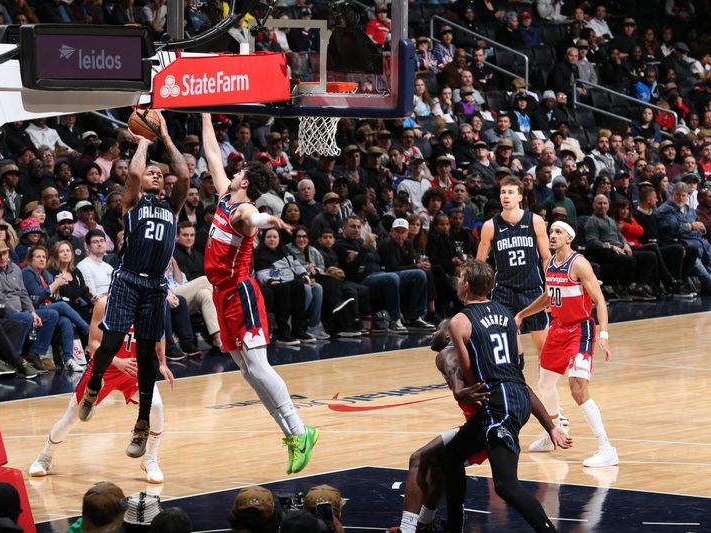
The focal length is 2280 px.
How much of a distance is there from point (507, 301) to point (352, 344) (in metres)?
7.79

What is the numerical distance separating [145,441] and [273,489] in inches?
36.7

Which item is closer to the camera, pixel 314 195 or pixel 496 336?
pixel 496 336

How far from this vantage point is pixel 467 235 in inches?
1160

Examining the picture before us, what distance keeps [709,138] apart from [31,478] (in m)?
24.7

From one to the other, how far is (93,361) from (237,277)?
1.12 meters

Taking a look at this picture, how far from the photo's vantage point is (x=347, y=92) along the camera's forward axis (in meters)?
16.8

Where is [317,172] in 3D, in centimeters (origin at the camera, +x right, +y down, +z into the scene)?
(-49, -122, 2965)

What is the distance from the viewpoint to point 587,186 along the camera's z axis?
32.8 metres

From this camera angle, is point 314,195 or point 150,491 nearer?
point 150,491

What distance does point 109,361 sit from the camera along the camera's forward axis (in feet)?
49.9

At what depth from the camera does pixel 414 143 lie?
33130mm

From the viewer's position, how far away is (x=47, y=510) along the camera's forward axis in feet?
48.3

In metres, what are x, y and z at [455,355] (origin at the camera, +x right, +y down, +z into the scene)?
(0.56, 0.50, 12.77)

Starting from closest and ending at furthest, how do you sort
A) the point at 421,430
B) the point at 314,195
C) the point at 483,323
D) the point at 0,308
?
the point at 483,323 < the point at 421,430 < the point at 0,308 < the point at 314,195

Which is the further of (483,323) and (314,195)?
(314,195)

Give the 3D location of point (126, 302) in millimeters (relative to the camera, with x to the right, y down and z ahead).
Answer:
(-1530, 241, 15249)

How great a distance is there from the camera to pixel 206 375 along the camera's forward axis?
23.4 meters

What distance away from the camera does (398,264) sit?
93.0 ft

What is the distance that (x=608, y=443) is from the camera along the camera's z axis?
16.7m

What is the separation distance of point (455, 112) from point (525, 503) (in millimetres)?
24289

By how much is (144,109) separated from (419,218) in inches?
602

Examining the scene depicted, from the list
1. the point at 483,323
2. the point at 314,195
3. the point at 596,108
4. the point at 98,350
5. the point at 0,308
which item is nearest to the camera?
the point at 483,323
